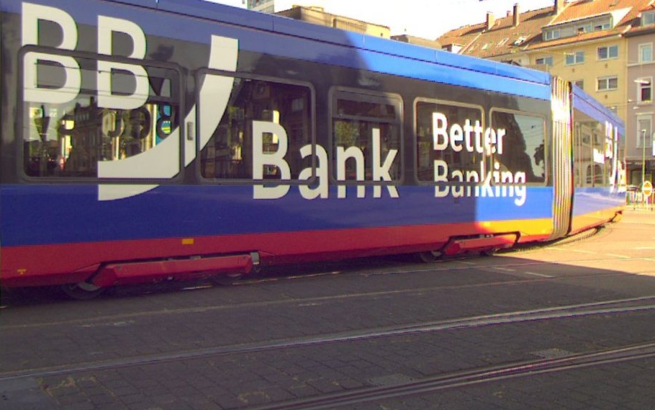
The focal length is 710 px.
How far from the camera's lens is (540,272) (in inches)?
401

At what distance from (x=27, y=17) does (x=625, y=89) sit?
66.0 metres

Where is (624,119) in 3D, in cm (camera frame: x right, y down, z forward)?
(2634, -738, 6529)

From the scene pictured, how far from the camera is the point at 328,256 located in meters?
11.3

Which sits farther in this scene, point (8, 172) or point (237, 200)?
point (237, 200)

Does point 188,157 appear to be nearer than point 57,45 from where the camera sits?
No

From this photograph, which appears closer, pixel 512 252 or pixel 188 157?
pixel 188 157

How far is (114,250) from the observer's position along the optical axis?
727 centimetres

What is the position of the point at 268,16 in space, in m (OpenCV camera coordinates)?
(-0.73, -2.25, 8.66)

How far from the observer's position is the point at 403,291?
8.24m

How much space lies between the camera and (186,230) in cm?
788

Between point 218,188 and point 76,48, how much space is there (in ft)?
7.32

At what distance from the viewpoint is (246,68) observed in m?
8.43

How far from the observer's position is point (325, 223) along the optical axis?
30.9 feet

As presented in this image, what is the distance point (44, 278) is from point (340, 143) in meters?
4.27

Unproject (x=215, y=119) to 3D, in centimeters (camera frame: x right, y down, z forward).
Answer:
(-131, -94, 808)

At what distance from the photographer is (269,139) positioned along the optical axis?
867cm

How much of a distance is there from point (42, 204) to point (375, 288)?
391 cm

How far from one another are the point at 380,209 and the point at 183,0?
4104mm

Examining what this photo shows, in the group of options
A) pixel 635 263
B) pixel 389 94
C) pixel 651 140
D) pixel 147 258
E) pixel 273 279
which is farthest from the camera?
pixel 651 140

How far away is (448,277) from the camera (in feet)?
31.1

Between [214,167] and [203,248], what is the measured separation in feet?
2.97

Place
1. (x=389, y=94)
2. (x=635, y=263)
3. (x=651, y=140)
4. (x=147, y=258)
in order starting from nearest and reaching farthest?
1. (x=147, y=258)
2. (x=389, y=94)
3. (x=635, y=263)
4. (x=651, y=140)
